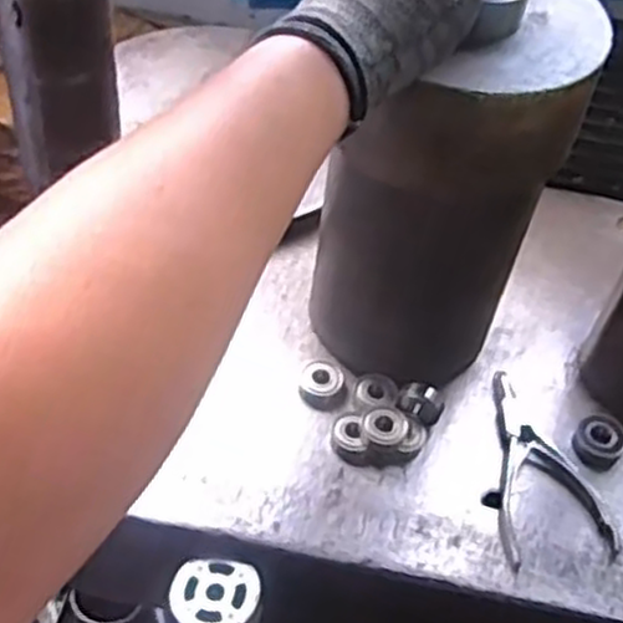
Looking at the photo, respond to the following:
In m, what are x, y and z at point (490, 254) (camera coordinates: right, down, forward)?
(0.107, -0.034, 0.546)

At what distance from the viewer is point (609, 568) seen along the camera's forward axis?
559 mm

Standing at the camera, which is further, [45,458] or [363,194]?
[363,194]

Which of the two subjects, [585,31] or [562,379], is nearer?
[585,31]

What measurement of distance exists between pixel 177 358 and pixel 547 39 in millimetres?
292

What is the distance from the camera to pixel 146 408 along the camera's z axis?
27.7 centimetres

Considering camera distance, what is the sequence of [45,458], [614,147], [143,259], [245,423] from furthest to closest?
[614,147] → [245,423] → [143,259] → [45,458]

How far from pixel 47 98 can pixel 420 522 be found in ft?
1.122

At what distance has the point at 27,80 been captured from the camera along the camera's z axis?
52.9 centimetres

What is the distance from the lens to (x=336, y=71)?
1.206 ft

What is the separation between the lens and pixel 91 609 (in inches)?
34.33

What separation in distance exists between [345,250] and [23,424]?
1.213 feet

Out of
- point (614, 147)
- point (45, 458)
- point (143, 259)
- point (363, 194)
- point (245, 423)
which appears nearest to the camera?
point (45, 458)

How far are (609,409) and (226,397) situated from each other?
0.873ft

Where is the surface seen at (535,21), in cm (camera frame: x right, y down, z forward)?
(11.8, -15.3, 48.3)

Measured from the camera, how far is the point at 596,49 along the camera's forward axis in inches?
18.47

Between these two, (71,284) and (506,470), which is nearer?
(71,284)

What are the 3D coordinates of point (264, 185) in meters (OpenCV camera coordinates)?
(-0.018, -0.047, 0.341)

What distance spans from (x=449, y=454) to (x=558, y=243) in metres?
0.229

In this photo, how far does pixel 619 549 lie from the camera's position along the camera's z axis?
0.567 meters

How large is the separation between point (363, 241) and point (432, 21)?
0.199 meters

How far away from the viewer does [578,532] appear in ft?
1.885

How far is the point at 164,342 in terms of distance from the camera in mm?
281
